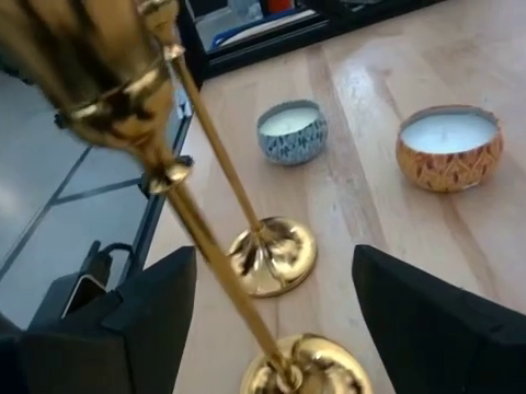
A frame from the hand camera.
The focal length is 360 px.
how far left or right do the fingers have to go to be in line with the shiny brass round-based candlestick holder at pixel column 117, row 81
Left 3.3 cm.

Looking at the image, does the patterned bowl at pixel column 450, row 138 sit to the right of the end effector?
Yes.

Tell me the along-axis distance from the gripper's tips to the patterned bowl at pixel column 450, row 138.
12.7 cm.

